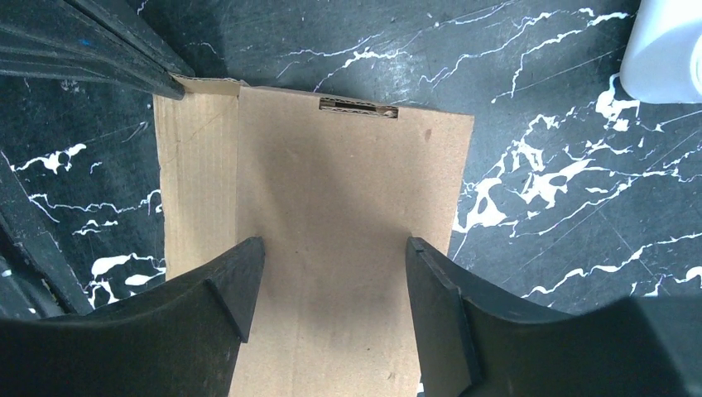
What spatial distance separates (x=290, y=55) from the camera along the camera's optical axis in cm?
17.9

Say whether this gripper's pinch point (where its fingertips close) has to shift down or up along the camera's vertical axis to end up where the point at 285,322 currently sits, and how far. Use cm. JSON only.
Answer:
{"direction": "down", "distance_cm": 3.6}

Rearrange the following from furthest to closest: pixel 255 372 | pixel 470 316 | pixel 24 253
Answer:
pixel 24 253
pixel 255 372
pixel 470 316

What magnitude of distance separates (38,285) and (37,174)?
0.243ft

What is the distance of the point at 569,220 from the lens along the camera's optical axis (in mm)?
202

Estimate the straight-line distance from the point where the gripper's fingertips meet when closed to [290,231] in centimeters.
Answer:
1.8

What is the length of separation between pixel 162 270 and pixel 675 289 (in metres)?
0.31

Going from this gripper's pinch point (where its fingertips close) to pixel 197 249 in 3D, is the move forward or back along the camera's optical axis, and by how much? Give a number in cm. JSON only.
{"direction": "forward", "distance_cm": 5.5}

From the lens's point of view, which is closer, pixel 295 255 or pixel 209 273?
pixel 209 273

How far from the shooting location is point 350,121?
13.6 centimetres

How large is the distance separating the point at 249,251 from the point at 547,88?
0.17 m

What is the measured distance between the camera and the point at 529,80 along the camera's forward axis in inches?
7.15

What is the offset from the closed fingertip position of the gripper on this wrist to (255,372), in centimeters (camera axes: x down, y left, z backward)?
(6.2, 3.7, -1.7)

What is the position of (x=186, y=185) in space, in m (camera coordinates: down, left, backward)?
(-0.009, 0.090, -0.195)

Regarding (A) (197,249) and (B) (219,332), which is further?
(A) (197,249)

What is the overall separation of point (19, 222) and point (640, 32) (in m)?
0.34

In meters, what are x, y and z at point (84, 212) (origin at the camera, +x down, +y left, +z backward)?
(0.006, 0.151, -0.201)

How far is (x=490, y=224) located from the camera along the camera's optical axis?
0.665 feet

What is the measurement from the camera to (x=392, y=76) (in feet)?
0.59

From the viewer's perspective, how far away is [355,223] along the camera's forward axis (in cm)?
14.8

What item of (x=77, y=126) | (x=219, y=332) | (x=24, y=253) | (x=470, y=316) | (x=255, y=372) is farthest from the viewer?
(x=24, y=253)

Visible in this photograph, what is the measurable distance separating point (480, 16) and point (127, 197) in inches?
8.23

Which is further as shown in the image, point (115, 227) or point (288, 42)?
point (115, 227)

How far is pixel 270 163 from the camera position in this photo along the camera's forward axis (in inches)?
5.54

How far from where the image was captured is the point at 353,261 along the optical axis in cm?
15.3

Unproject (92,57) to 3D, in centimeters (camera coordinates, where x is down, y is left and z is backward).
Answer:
(-5.0, 8.9, -12.2)

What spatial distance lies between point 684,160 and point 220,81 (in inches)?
9.62
